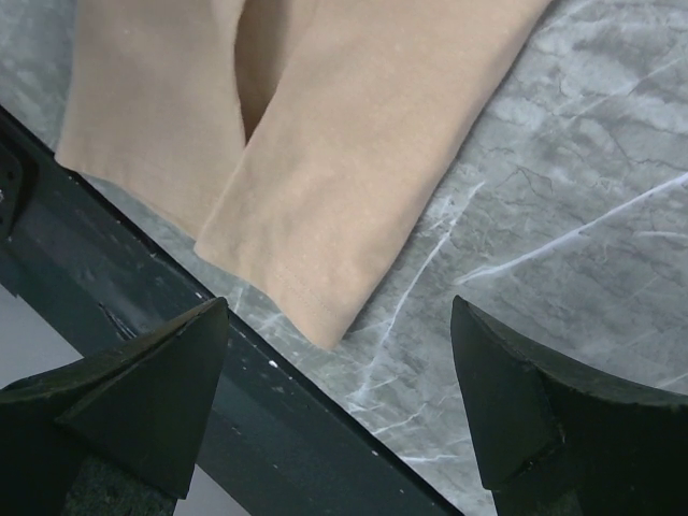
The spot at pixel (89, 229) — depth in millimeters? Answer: about 283 millimeters
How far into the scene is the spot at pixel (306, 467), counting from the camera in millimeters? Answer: about 264 millimeters
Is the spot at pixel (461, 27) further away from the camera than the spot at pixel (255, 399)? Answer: no
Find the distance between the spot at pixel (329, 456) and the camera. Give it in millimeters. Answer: about 257 millimeters
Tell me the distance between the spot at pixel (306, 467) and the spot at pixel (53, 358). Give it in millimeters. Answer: about 226 millimeters
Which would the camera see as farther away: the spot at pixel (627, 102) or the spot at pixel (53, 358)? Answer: the spot at pixel (53, 358)
